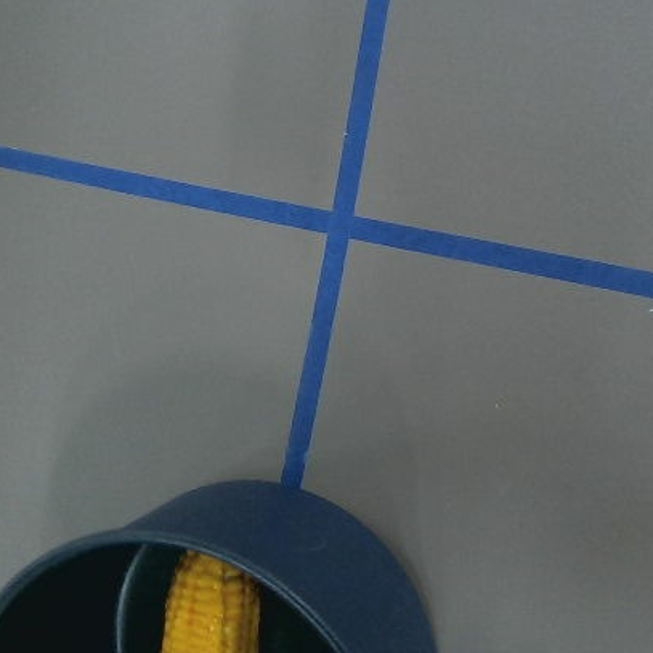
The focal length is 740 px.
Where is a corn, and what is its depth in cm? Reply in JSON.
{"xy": [210, 616], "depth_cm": 30.0}
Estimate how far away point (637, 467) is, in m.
0.294
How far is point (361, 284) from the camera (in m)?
0.319
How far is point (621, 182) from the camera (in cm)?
29.3
